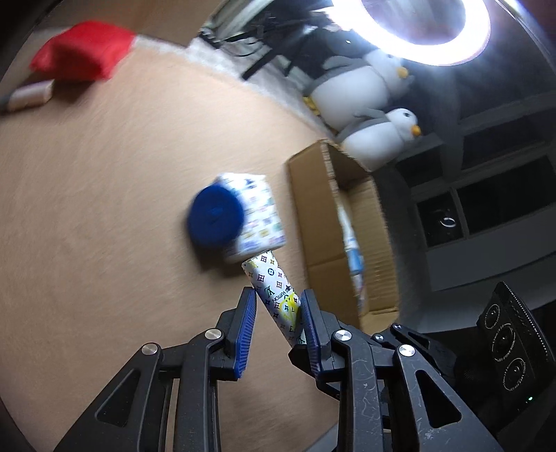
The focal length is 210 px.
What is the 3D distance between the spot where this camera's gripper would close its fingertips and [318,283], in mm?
124

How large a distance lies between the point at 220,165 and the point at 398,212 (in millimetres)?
807

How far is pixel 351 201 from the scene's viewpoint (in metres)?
0.386

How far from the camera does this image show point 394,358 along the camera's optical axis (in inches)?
2.55

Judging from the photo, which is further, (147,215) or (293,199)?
(293,199)

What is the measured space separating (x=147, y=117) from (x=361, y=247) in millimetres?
376

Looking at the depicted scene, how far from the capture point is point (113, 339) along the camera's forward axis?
0.326 ft

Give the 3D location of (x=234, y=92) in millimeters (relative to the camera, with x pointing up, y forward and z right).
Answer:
(210, 254, -65)

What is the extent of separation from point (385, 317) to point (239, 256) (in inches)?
10.47

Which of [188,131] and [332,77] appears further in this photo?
[332,77]

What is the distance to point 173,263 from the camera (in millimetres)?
150

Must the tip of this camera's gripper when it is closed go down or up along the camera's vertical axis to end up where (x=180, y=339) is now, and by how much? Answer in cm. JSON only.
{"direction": "down", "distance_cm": 4.3}

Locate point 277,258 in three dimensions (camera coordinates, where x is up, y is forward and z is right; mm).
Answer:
(-23, 231, -1)

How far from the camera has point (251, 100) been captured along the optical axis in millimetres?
278

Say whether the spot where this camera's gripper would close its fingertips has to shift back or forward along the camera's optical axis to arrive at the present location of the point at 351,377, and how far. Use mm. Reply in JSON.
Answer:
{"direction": "back", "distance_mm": 74}

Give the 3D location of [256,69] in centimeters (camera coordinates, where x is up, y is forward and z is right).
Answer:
(28.0, 27.6, -3.7)

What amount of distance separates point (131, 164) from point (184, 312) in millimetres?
128

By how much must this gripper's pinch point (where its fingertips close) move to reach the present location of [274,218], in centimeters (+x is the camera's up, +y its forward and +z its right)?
(5.2, 7.1, -0.5)

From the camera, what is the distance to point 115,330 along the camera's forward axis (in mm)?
103

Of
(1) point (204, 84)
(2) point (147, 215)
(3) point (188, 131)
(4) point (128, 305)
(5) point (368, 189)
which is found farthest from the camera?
(5) point (368, 189)

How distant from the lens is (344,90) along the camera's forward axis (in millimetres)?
379

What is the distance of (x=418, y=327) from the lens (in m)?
0.708

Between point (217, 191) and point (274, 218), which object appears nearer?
point (217, 191)

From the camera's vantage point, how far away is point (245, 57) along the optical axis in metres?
0.313

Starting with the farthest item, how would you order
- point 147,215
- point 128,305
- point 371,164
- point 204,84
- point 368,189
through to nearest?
point 371,164
point 368,189
point 204,84
point 147,215
point 128,305

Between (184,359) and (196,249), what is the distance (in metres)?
0.116

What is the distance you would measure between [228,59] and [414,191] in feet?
5.113
